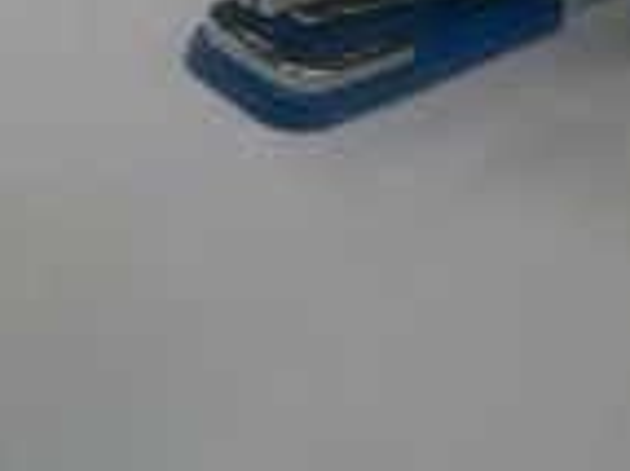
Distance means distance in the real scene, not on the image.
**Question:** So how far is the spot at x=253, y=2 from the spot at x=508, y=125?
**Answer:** 8.4 centimetres.

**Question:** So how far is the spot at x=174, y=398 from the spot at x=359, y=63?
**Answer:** 12.9 centimetres.

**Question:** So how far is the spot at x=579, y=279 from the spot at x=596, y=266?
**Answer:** 0.8 centimetres.

